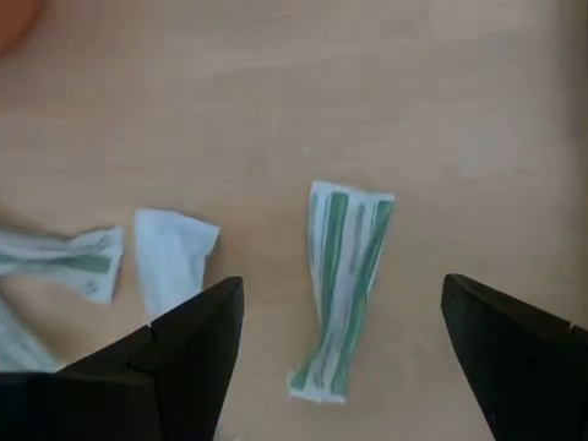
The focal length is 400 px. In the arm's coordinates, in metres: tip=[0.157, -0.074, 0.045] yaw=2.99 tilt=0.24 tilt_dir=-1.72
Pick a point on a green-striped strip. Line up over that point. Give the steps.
Green-striped strip: at (341, 284)
Going straight down, the gripper lands at: (329, 252)
Gap right in the picture ≈ 0.005 m
Gap up in the picture ≈ -0.013 m
Picture right, in the arm's axes = (cos(yaw), sin(yaw)) = (cos(2.99), sin(2.99)) = (-0.989, 0.151)
Picture up, in the arm's axes = (-sin(yaw), cos(yaw)) = (-0.151, -0.989)
Move = gap right × picture right + gap up × picture up = 0.005 × (-0.989, 0.151) + (-0.013) × (-0.151, -0.989) = (-0.003, 0.014) m
Target = tip + move = (0.157, -0.074) + (-0.003, 0.014) = (0.154, -0.060) m
Length of the move = √((-0.003)² + 0.014²) = 0.014 m
Lined up already (within 0.02 m)? 0.014 < 0.02, so yes
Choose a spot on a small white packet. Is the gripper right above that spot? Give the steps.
Small white packet: at (169, 259)
Going straight down, the gripper lands at: (329, 252)
Gap right in the picture ≈ -0.065 m
Gap up in the picture ≈ -0.002 m
Picture right, in the arm's axes = (cos(yaw), sin(yaw)) = (cos(2.99), sin(2.99)) = (-0.989, 0.151)
Picture up, in the arm's axes = (-sin(yaw), cos(yaw)) = (-0.151, -0.989)
Move = gap right × picture right + gap up × picture up = -0.065 × (-0.989, 0.151) + (-0.002) × (-0.151, -0.989) = (0.065, -0.008) m
Target = tip + move = (0.157, -0.074) + (0.065, -0.008) = (0.222, -0.082) m
Length of the move = √(0.065² + (-0.008)²) = 0.065 m
Lined up (within 0.02 m)? 0.065 ≥ 0.02, so no
